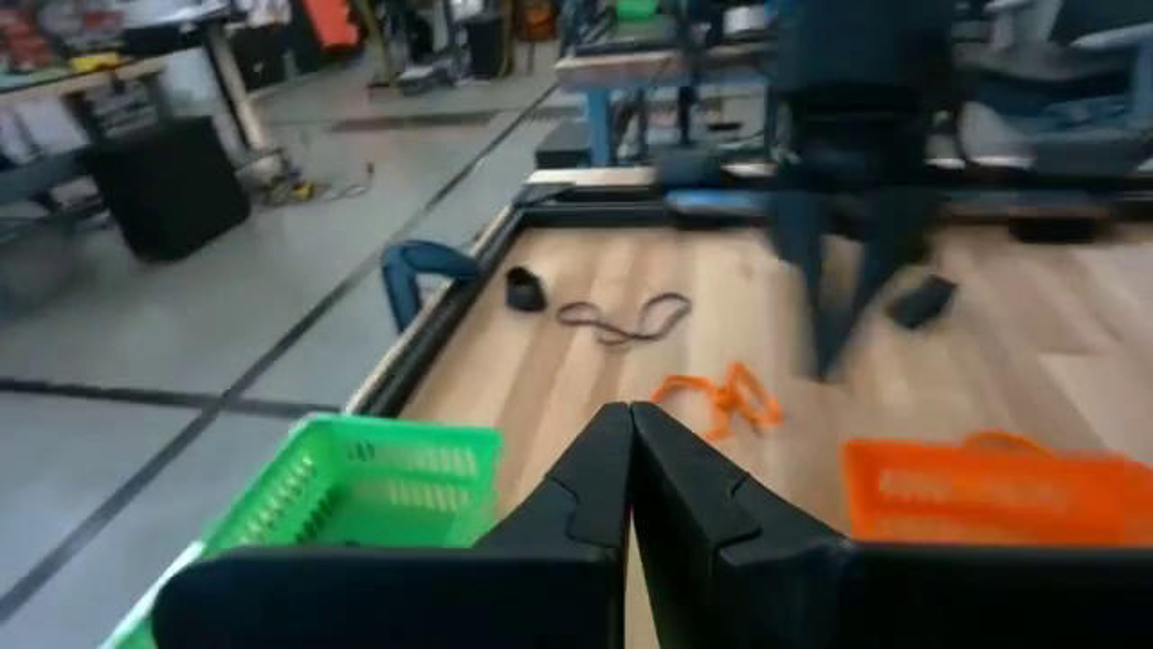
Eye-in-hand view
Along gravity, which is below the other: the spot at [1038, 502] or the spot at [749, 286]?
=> the spot at [749, 286]
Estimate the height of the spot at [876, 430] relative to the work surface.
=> 0 mm
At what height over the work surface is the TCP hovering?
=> 172 mm
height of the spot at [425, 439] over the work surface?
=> 51 mm
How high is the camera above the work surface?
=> 250 mm
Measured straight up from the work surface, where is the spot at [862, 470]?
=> 49 mm
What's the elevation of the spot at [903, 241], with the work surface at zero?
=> 143 mm
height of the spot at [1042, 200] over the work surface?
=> 151 mm
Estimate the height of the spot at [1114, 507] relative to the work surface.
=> 43 mm
